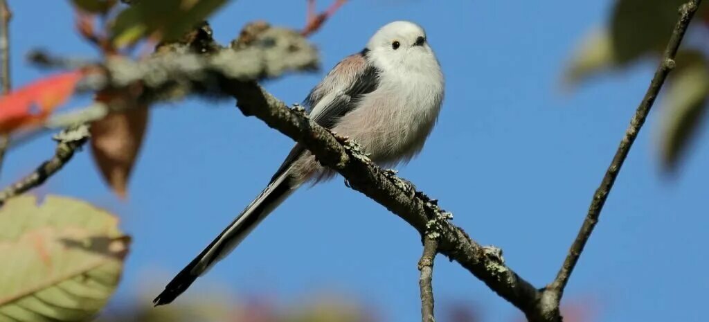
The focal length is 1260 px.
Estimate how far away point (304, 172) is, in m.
0.41
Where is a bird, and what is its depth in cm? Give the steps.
Location: (355, 112)
Endpoints: (155, 303), (432, 50)
Size in the image = sqrt((432 - 155)**2 + (303 - 50)**2) = 375 px
Actual size ~ 13.0 cm
Depth = focal length * actual size / size in the image = 1260 * 13.0 / 375 = 43.7 cm
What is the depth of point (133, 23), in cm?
22.8
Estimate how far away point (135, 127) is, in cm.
23.9
